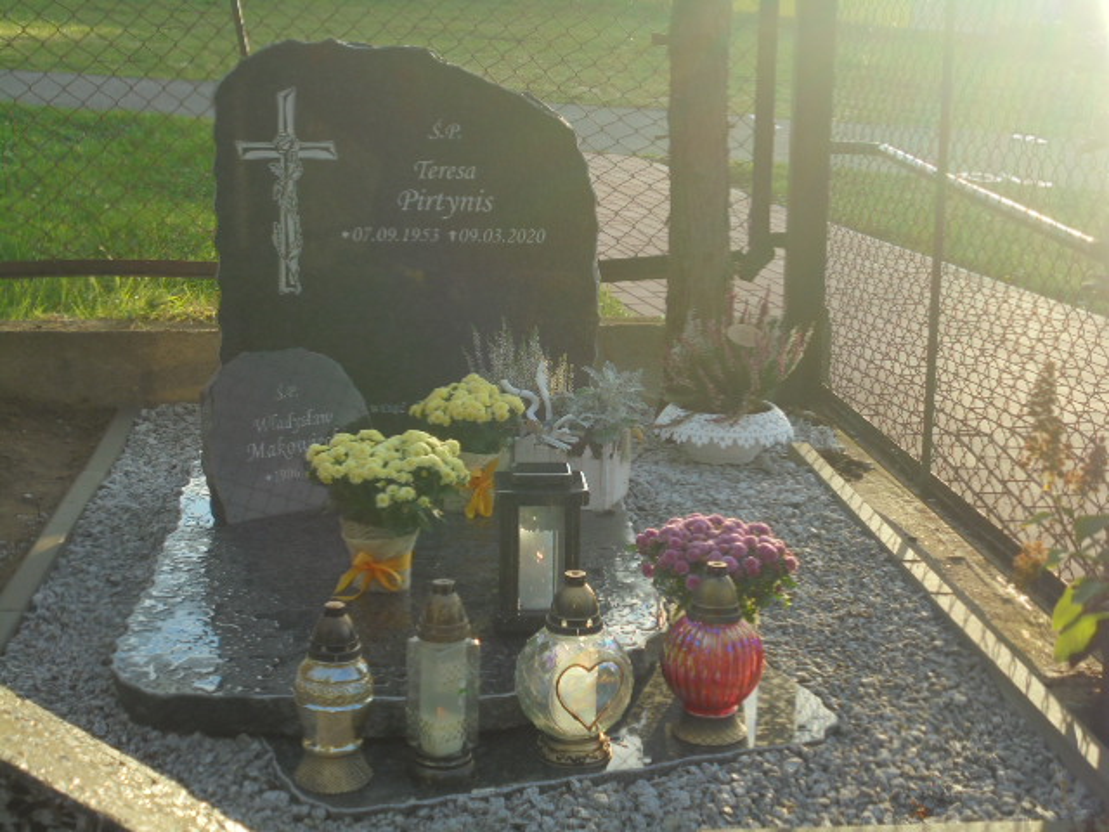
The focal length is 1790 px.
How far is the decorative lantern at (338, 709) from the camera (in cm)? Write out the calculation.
Endpoints: (333, 599), (333, 795)
Actual size ≈ 28.8 cm
Size in the image = 795 − 599 = 196 px
Depth = focal length × actual size / size in the image = 1790 × 28.8 / 196 = 263.0 cm
